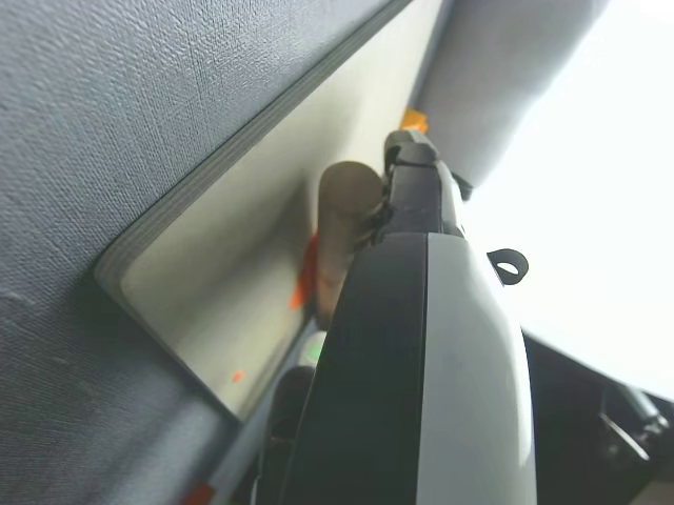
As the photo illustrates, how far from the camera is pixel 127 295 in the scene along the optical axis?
0.283ft

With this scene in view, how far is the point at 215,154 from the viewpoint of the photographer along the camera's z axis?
9.7 centimetres

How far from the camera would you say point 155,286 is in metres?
0.09

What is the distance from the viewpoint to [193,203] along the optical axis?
9.1 cm

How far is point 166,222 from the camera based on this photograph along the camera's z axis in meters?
0.09

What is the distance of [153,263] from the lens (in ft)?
0.29

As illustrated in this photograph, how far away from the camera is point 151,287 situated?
9.3cm

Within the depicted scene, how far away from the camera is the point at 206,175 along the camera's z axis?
95mm
